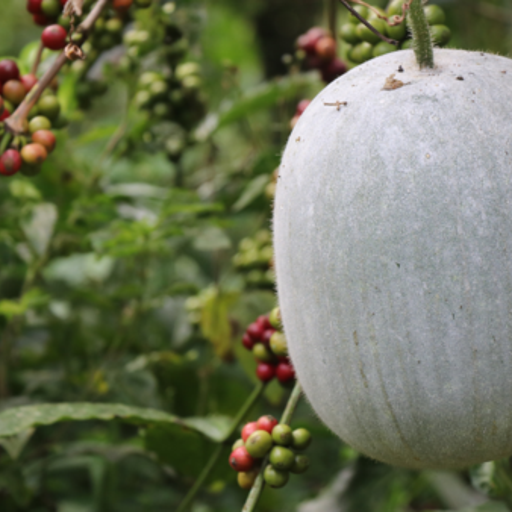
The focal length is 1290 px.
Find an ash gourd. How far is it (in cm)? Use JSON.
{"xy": [444, 259], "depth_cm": 63.4}
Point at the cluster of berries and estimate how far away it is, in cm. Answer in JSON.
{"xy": [0, 111], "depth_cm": 75.3}
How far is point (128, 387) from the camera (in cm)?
93.8
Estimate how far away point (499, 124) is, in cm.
64.5
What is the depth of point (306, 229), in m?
0.658
